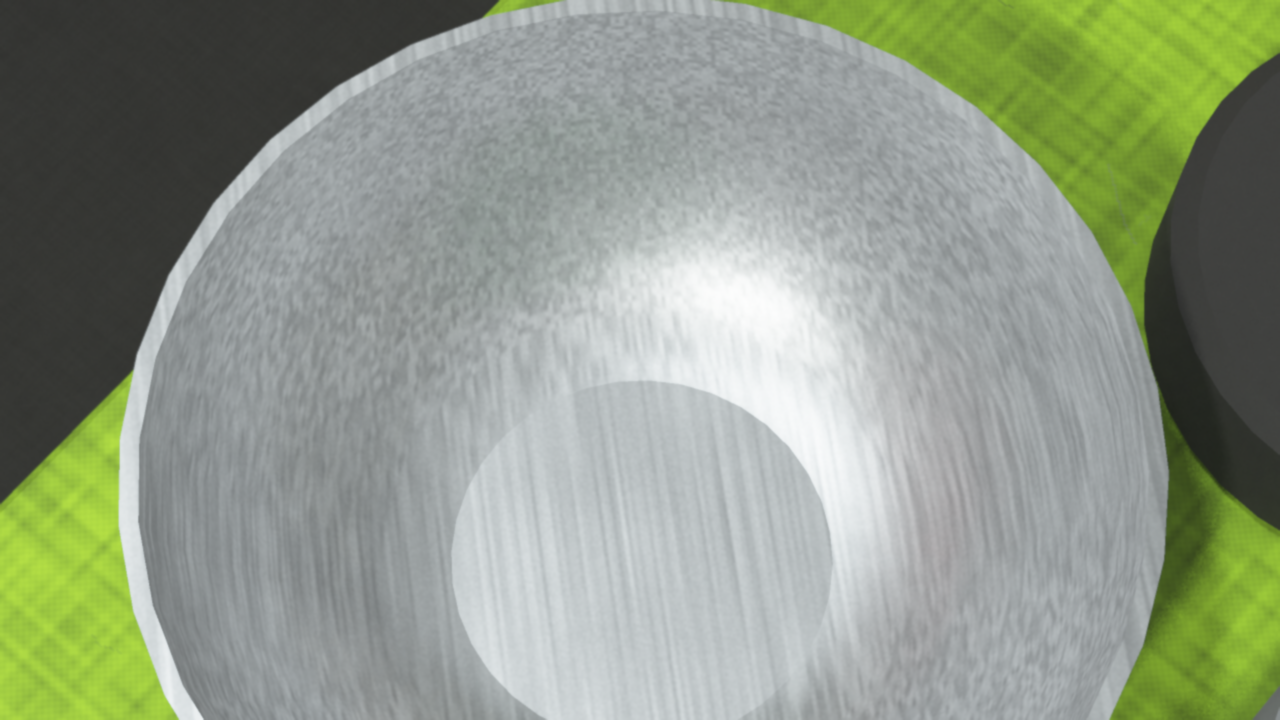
From where this photo was taken, how far away is the spot at <618, 505>? A rough figure will do.
Answer:
0.49 metres.
Report the depth value at the spot at <339, 715>. A rough figure will do.
Answer:
0.46 metres.
Quick one: depth of the spot at <225, 636>? A rough figure will do.
Answer:
0.45 metres.
Distance, the spot at <214, 418> to the spot at <225, 636>? A rough figure will do.
Answer:
0.04 metres.
How far away from the viewer does the spot at <617, 189> sit? A rough figure will do.
Answer:
0.50 metres.
